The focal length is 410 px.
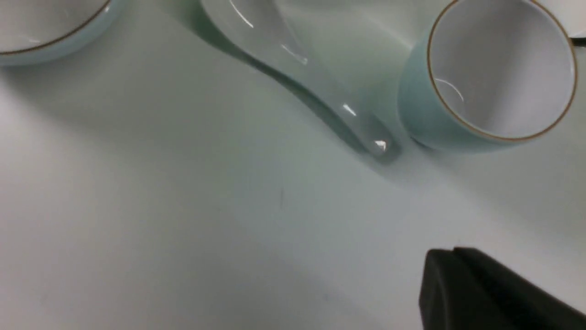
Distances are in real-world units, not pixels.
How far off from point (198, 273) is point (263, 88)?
0.118 metres

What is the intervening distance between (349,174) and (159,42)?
0.467 ft

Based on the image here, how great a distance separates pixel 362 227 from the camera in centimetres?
25.7

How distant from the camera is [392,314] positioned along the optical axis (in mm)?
253

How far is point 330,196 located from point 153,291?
117 mm

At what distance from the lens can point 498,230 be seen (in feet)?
0.880

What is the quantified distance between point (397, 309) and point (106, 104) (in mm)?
213

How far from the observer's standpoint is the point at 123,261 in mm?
236

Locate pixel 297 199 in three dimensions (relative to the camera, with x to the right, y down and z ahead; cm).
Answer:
(0.3, 1.9, 25.4)

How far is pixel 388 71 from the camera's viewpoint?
273mm

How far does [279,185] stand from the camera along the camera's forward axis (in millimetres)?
254

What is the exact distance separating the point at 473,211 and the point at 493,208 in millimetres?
15

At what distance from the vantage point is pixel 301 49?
0.875 ft

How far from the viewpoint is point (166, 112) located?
0.250 meters

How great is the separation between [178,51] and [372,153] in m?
0.136

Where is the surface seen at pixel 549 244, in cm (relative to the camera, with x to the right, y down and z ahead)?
(16.7, 4.9, 27.2)

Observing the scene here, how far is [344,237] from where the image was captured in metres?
0.255

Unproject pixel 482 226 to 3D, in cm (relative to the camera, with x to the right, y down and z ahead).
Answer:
(12.1, 3.7, 26.7)
